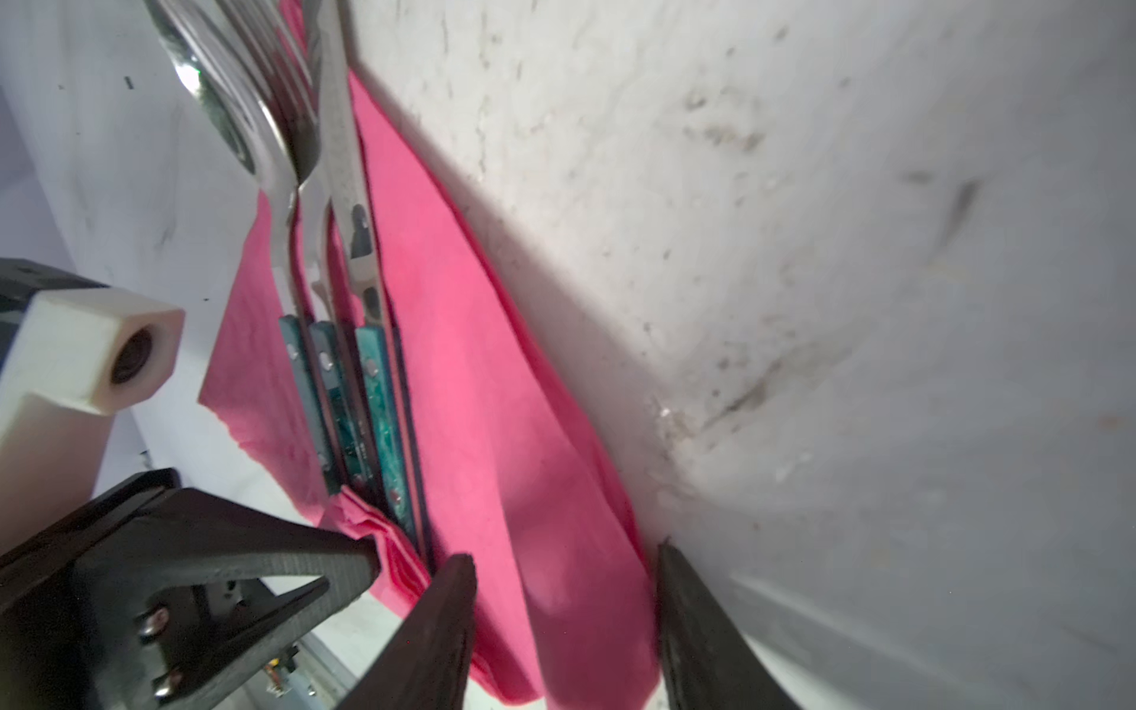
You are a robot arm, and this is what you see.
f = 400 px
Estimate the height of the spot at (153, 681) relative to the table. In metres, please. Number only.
0.075
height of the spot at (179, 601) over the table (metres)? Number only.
0.063
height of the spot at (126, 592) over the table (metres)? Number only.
0.073
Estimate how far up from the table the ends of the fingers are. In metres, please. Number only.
0.016
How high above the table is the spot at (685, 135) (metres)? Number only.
0.000
